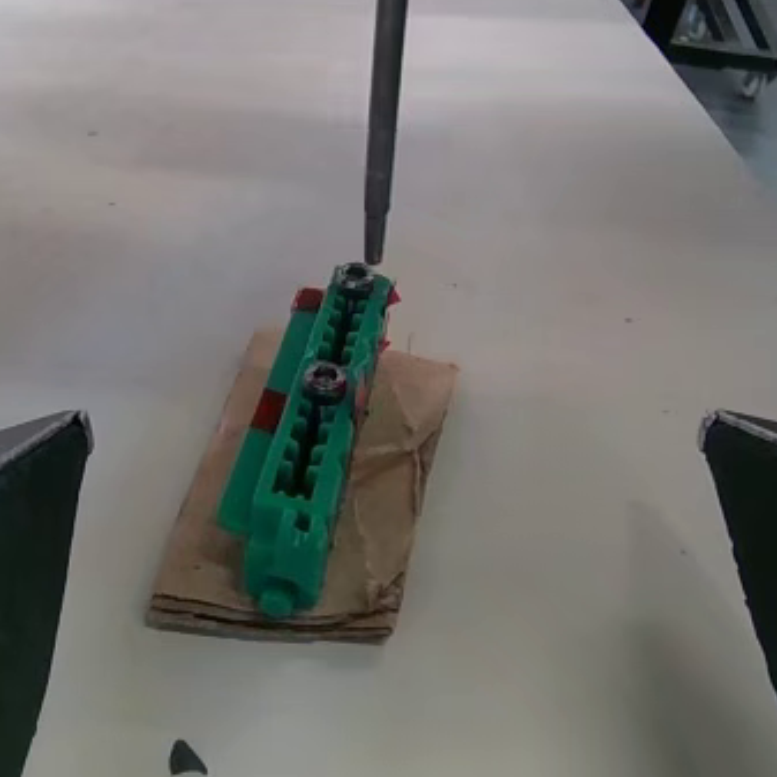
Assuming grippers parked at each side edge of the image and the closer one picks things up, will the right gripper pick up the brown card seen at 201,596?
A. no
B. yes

A

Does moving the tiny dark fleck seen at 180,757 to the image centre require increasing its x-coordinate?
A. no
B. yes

B

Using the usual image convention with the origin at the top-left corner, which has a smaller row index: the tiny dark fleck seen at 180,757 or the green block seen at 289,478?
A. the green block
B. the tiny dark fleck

A

